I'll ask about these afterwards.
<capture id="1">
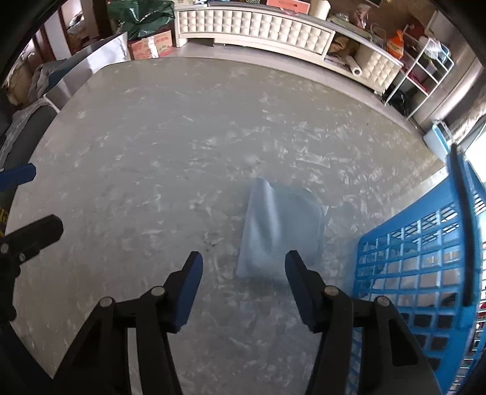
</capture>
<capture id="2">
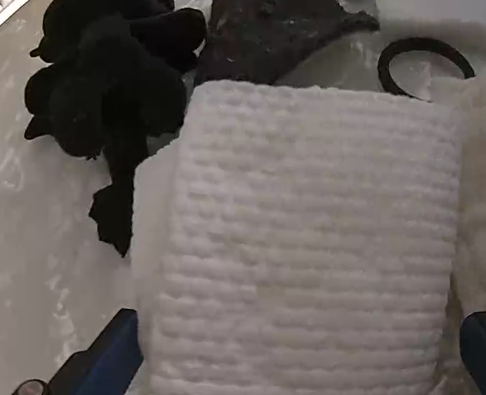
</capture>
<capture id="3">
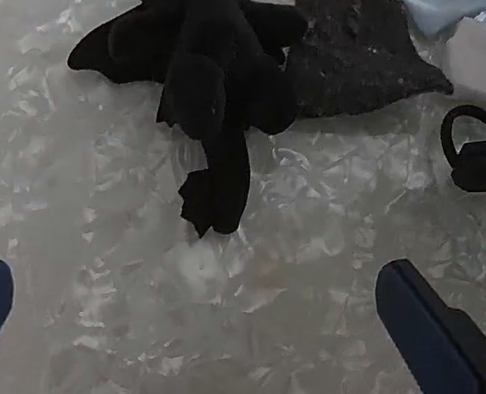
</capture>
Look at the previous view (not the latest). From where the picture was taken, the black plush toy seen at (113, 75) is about 15 centimeters away.
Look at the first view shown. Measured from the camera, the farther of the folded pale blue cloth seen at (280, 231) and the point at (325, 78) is the point at (325, 78).
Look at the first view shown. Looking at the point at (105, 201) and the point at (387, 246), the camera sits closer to the point at (387, 246).
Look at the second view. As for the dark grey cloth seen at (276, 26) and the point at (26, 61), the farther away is the point at (26, 61).
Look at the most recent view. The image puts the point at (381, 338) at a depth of 19 centimeters.
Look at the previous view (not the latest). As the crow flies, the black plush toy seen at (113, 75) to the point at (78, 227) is 7 centimeters.
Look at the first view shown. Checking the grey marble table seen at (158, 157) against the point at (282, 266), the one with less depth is the point at (282, 266).
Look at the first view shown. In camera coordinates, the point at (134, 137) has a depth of 17 centimeters.
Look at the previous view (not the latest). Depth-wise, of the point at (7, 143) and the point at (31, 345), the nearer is the point at (31, 345).
